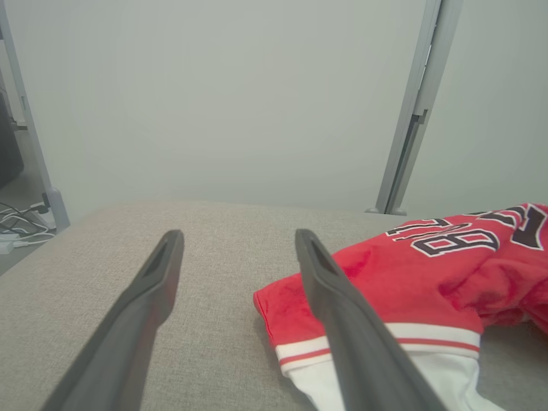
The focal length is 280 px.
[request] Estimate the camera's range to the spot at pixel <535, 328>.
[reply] The estimated depth of the spot at pixel <535, 328> from the camera is 26.3 cm.
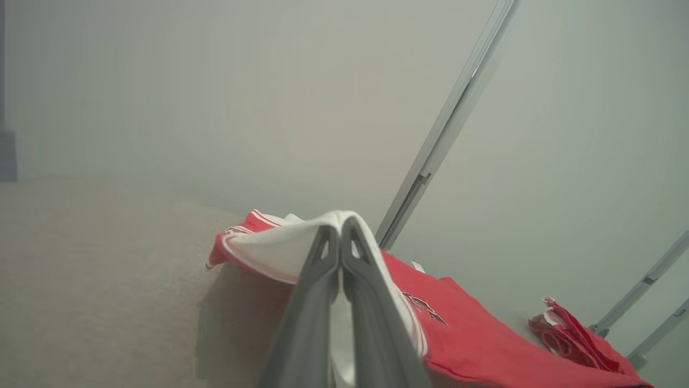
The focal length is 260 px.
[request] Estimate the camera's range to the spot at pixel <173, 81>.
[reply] The estimated depth of the spot at pixel <173, 81> from the camera is 57.4 cm.
